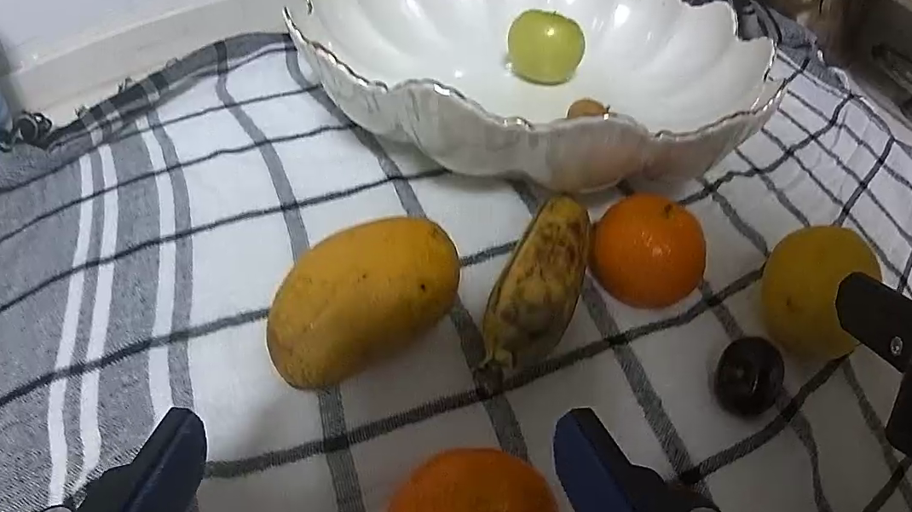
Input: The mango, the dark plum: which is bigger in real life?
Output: mango
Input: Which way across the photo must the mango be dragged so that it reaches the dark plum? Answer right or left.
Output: right
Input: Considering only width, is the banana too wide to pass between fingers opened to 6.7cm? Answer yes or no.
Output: no
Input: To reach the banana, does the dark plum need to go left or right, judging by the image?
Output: left
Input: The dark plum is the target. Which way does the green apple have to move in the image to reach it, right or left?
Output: right
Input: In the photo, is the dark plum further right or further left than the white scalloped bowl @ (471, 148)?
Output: right
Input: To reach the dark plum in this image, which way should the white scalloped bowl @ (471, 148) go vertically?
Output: down
